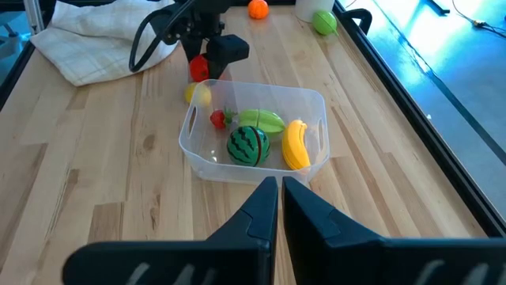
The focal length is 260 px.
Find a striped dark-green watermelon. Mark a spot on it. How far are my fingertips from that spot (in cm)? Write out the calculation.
Where the fingertips would meet: at (283, 187), depth ≈ 10.9 cm
Striped dark-green watermelon: at (248, 143), depth ≈ 38.2 cm
Ahead = object depth - fingertip depth = 38.2 - 10.9 = 27.3 cm
Right of the fingertips ≈ -2.5 cm
Down from the fingertips ≈ -1.8 cm
Straight-line distance = √(ahead² + right² + down²) = √(27.3² + (-2.5)² + (-1.8)²) = 27.5 cm
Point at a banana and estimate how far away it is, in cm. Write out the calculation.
Pixel: (296, 155)
Opposite edges: (282, 145), (304, 144)
Span in pixels = √((304 - 282)² + (145 - 144)²) = 22 px
Actual span ≈ 3.2 cm
Distance = focal length × actual span / span in pixels = 260 × 3.2 / 22 = 37.8 cm
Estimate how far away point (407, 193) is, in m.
0.399
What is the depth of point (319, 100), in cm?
41.3
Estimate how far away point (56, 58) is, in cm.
49.4
